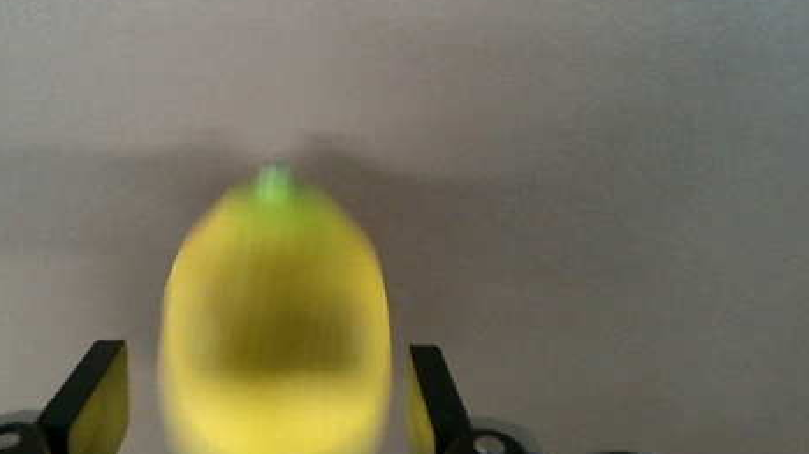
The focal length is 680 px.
Estimate the distance between the camera and the lemon at pixel (x=275, y=340). No need to be exact.
~0.16 m
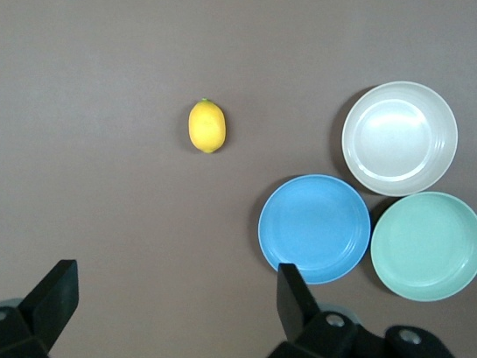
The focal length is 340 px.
Estimate the distance between the camera and the lemon. No need to be exact.
~0.55 m
